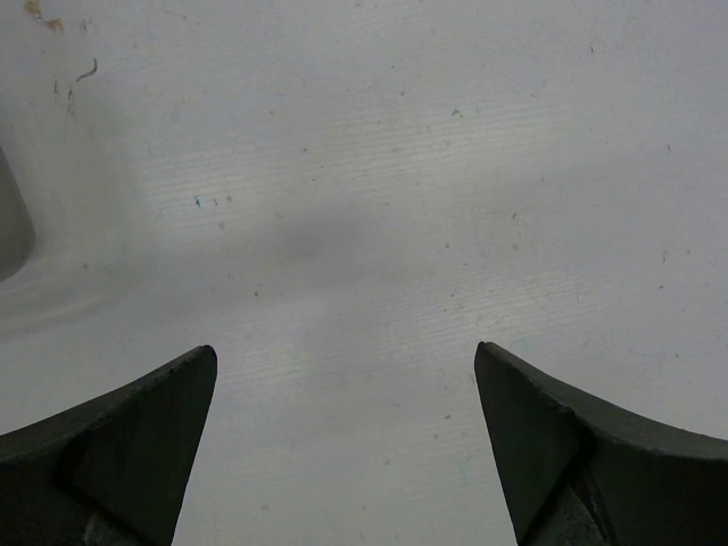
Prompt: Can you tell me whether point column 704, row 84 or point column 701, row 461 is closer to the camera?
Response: point column 701, row 461

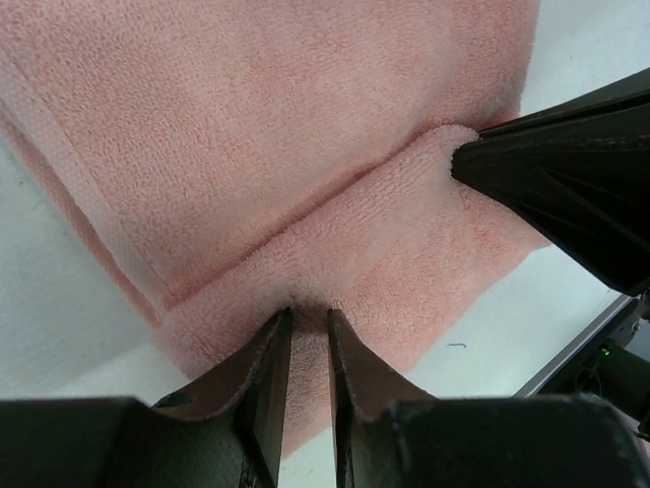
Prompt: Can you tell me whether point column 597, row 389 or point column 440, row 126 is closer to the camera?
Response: point column 440, row 126

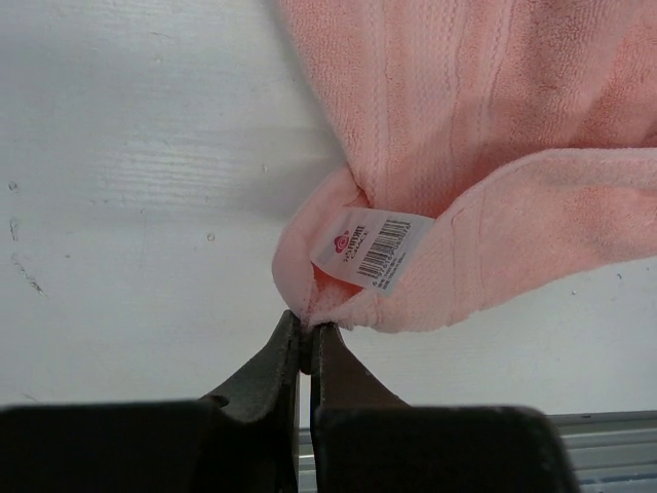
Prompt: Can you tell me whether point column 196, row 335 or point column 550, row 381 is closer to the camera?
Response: point column 196, row 335

